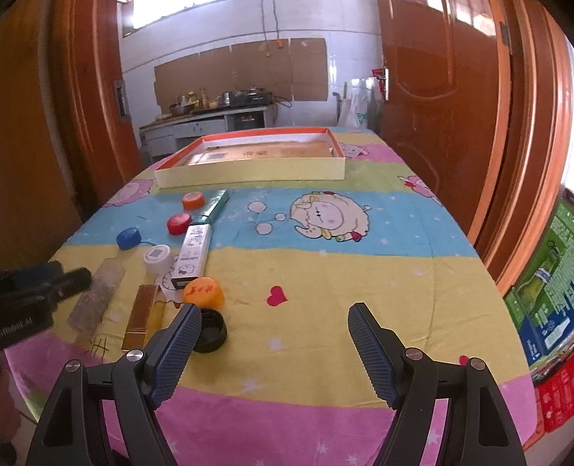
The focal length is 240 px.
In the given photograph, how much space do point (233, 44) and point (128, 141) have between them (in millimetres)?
2086

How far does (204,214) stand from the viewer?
0.250 metres

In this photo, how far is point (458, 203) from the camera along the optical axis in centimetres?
54.2

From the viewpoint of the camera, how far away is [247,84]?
6.383ft

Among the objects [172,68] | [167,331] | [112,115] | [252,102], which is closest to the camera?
[167,331]

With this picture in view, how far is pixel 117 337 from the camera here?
0.132 metres

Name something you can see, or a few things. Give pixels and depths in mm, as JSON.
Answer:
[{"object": "kitchen counter", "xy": [211, 122], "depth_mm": 1713}, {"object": "teal tube", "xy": [216, 206], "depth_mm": 267}, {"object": "white carton", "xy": [195, 254], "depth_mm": 195}, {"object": "gold box", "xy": [141, 316], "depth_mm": 132}]

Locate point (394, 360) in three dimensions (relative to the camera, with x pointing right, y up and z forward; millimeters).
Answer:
(38, -43, 68)

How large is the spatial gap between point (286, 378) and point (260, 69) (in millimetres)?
2399

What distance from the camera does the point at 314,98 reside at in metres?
1.994

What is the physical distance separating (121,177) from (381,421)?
54.4 cm

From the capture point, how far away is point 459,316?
0.137 m

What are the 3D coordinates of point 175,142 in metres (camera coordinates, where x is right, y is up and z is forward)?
(-0.980, 0.811, 1.835)

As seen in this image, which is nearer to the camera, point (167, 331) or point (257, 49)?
point (167, 331)

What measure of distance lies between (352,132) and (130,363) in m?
0.693

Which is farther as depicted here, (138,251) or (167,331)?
(138,251)

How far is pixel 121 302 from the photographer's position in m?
0.161

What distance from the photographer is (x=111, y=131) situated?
1.123 ft
